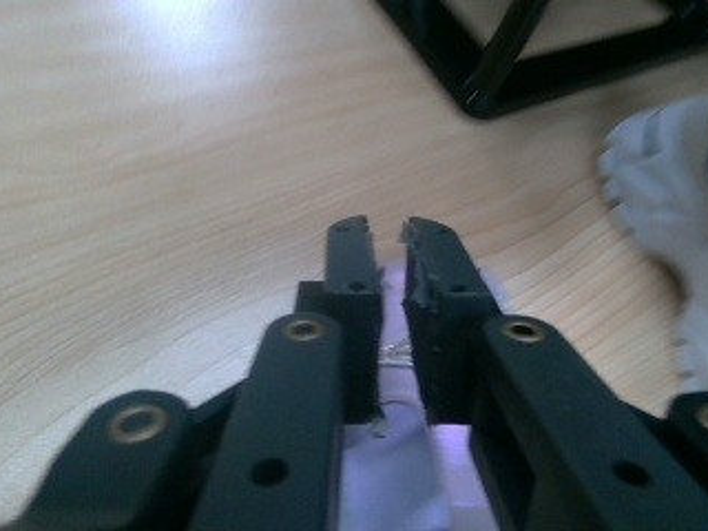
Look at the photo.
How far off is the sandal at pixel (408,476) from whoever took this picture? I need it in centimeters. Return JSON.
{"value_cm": 17.0}
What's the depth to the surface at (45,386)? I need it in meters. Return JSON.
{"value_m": 0.164}
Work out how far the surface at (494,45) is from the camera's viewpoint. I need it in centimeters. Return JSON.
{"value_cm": 23.6}
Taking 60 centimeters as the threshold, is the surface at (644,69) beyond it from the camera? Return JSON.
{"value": false}
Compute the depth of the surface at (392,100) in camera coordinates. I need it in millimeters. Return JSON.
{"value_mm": 261}
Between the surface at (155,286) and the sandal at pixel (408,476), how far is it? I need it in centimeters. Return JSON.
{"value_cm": 11.9}
